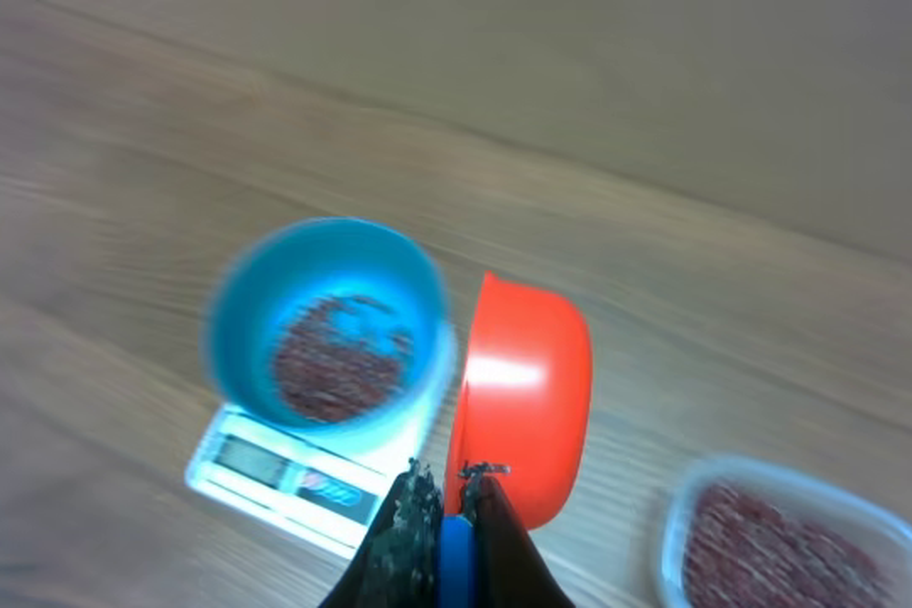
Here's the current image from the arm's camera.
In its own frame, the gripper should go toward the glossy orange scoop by 14 millimetres to the right and 3 millimetres up.
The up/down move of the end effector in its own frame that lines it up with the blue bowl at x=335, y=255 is 80 millimetres down.
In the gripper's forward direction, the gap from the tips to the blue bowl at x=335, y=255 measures 349 millimetres.
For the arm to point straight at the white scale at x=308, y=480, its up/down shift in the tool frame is 224 millimetres down.
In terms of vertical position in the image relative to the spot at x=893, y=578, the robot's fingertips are further up.
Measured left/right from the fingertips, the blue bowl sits 106 millimetres to the left.
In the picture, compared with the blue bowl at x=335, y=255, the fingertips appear lower.
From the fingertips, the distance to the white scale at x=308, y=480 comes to 354 millimetres.
